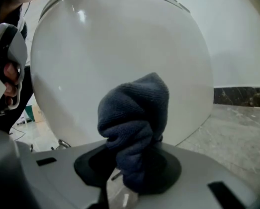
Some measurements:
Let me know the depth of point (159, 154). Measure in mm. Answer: ~64 millimetres
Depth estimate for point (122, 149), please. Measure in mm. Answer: ~78 millimetres
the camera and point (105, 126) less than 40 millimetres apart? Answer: No
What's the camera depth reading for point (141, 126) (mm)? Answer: ~75 millimetres
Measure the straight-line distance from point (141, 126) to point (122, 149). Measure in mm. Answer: ~35 millimetres
